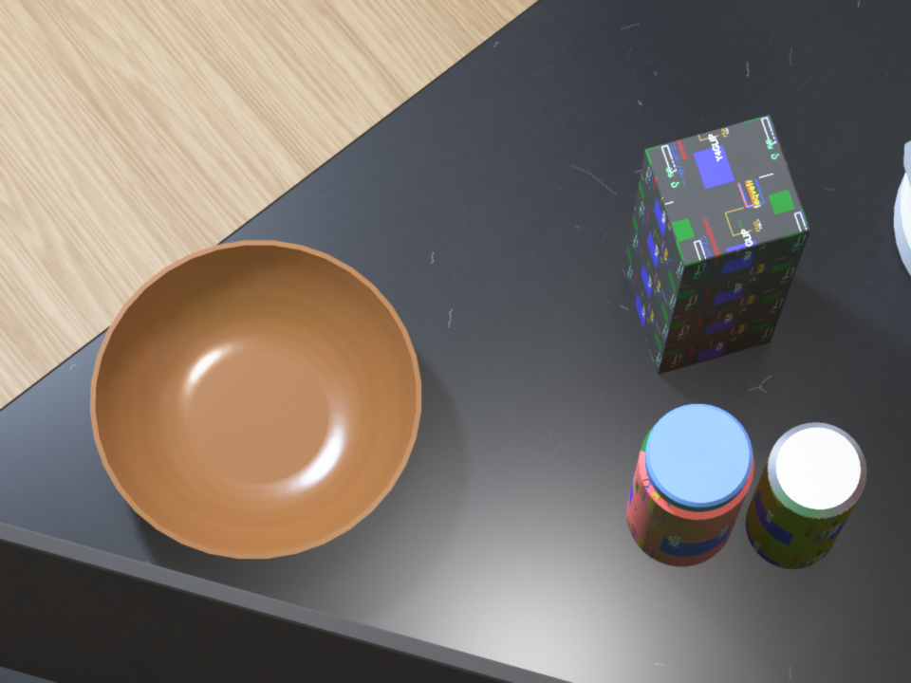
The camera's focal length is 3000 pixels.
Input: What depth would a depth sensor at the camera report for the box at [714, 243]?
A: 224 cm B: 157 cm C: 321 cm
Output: B: 157 cm
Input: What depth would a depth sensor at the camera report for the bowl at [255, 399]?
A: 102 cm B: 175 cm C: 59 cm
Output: B: 175 cm
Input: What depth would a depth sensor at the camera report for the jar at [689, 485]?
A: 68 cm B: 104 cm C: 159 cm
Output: C: 159 cm
